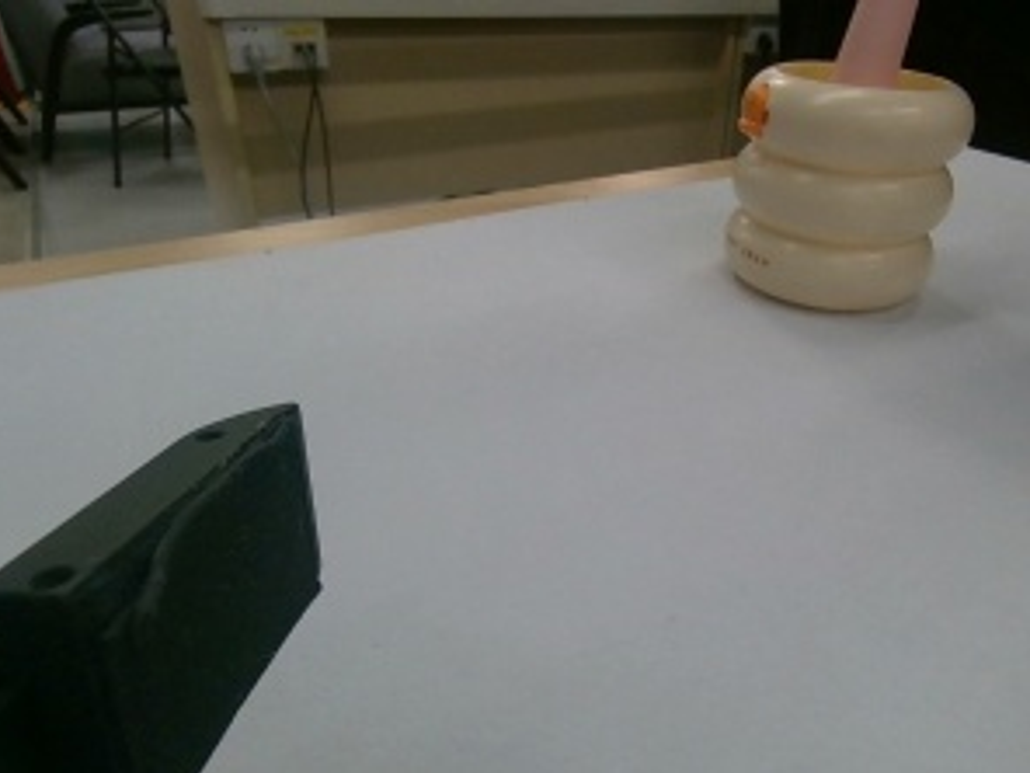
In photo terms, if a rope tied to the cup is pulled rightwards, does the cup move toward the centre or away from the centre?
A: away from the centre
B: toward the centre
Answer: A: away from the centre
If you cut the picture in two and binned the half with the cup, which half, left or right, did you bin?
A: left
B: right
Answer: B: right
